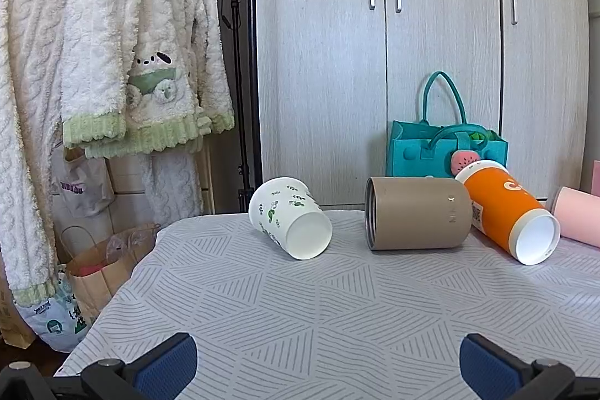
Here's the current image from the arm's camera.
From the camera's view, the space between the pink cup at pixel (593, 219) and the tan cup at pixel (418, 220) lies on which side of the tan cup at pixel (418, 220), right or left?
right
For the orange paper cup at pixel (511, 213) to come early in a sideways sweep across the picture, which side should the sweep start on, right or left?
right
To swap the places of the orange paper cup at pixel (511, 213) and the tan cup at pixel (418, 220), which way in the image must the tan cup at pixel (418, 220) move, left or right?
right
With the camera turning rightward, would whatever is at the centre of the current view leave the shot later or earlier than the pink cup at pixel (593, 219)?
earlier
